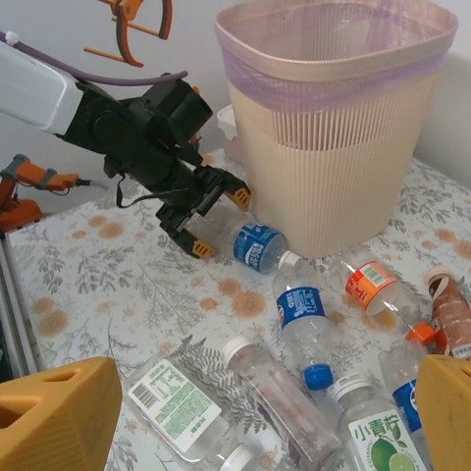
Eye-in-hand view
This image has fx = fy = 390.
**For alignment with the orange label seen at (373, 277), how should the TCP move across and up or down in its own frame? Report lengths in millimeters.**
In the tool frame, pointing the fingers straight at the orange label seen at (373, 277) calls for a shift of 132 millimeters to the right and 187 millimeters down.

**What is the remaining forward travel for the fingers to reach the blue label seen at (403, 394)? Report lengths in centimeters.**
Looks like 20.8 centimeters.

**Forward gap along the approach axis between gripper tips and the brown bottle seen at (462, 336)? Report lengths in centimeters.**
Still 25.7 centimeters.

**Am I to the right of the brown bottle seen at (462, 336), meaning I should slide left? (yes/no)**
no

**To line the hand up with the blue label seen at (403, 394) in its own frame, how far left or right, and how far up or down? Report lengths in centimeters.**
To center the blue label seen at (403, 394) on the tool axis, the gripper moves 13.9 centimeters to the right and 24.5 centimeters down.

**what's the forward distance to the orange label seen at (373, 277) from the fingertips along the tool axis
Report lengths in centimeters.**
33.7 centimeters.

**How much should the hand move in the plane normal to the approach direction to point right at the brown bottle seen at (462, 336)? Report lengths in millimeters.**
Shift 213 millimeters to the right and 211 millimeters down.

